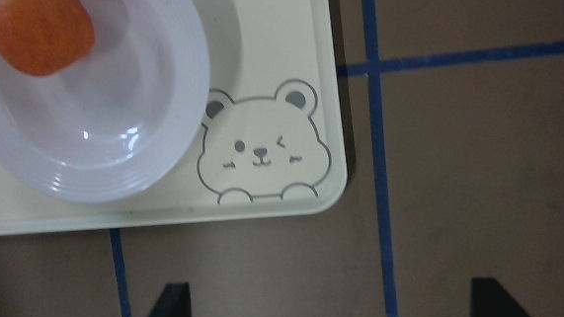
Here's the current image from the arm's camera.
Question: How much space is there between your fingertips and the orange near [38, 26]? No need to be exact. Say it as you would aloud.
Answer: two hundred ninety-two millimetres

